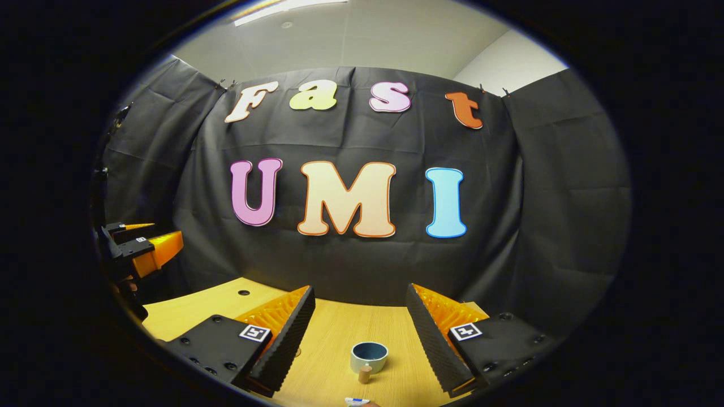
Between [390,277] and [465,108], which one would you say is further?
[465,108]

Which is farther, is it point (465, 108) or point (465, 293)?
point (465, 108)

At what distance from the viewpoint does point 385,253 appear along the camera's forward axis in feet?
2.141

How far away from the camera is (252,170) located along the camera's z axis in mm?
610

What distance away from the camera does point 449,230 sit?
64.5 centimetres

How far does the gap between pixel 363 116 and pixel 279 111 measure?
38.8 centimetres

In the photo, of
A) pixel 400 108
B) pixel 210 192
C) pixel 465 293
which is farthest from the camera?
pixel 400 108

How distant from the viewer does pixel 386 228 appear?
658mm

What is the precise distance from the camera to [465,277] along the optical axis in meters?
0.632

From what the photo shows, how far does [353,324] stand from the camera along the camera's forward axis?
1.593 feet

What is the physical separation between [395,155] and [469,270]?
0.631m

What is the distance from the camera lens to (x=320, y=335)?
40.4cm

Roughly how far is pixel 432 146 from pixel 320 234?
24.10 inches

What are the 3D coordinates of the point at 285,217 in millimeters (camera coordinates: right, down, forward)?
(-294, 43, 652)

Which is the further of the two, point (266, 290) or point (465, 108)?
point (465, 108)

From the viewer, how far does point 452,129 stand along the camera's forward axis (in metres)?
0.701

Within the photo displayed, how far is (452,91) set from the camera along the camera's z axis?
0.746m

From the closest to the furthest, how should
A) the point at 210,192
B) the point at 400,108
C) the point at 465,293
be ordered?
the point at 210,192 → the point at 465,293 → the point at 400,108

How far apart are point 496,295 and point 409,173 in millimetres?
787

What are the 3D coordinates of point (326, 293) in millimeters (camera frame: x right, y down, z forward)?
(-146, 393, 655)

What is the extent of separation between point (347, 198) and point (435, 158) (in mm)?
404

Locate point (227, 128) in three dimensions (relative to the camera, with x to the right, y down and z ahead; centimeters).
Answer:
(-63.3, -42.6, 58.9)

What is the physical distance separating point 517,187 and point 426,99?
2.234 feet
